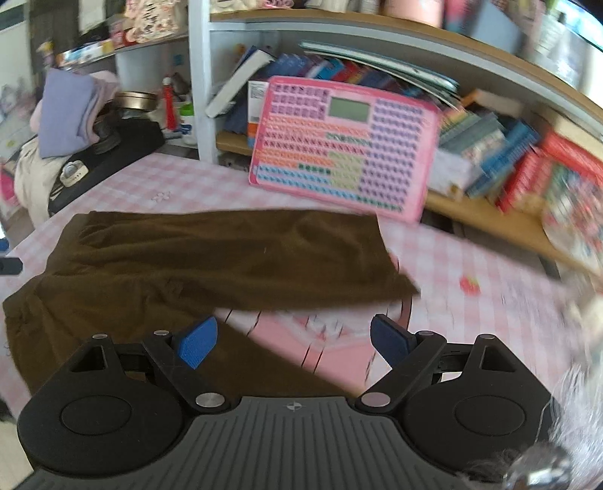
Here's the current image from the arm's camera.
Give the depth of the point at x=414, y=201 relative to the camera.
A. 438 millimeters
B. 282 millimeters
A
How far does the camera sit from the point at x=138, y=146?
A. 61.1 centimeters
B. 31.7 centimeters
A
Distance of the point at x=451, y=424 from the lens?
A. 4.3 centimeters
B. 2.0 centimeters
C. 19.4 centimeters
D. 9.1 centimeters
A
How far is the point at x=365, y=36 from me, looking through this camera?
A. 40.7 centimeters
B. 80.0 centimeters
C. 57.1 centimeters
A
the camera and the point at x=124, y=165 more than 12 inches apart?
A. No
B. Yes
B
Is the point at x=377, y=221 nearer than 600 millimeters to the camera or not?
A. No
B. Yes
B
